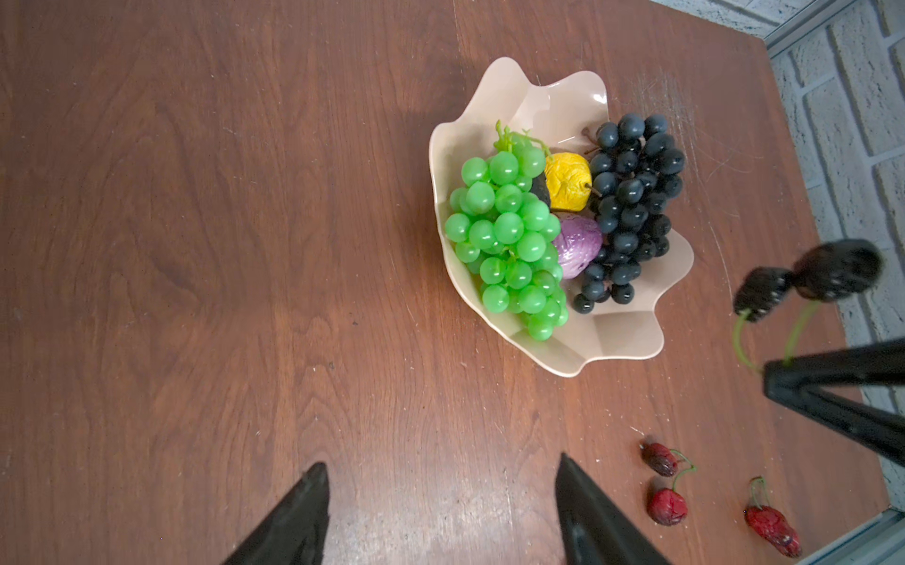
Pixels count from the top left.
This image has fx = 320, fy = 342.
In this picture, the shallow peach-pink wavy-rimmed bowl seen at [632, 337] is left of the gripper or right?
right
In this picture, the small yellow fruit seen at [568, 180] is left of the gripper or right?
right
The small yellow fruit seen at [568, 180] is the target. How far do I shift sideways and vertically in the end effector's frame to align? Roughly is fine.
11 cm right; 5 cm up
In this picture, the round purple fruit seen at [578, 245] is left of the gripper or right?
right
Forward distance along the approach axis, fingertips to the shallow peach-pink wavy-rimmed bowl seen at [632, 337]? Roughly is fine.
16 cm
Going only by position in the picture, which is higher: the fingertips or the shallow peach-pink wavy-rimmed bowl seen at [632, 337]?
the shallow peach-pink wavy-rimmed bowl seen at [632, 337]
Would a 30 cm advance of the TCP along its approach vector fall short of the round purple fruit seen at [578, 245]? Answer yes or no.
no
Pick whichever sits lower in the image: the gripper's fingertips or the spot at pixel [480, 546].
the spot at pixel [480, 546]
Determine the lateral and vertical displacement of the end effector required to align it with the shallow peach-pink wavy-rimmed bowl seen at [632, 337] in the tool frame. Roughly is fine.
16 cm right; 6 cm down
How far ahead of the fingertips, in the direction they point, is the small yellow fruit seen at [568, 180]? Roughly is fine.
22 cm
